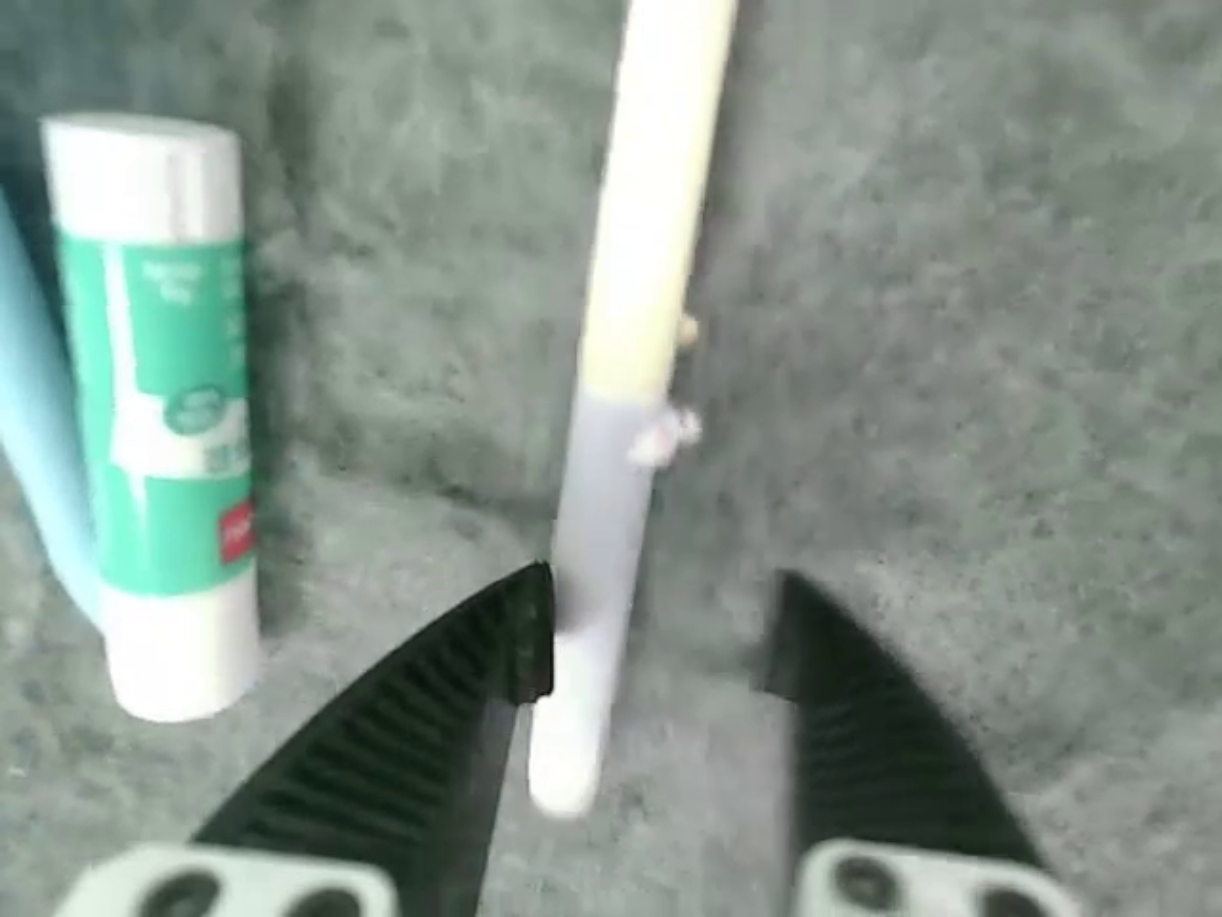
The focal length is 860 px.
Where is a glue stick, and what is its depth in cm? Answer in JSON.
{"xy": [146, 190], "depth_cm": 10.2}
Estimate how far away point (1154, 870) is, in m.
0.152
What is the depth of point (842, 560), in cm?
13.0
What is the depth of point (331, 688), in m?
0.143
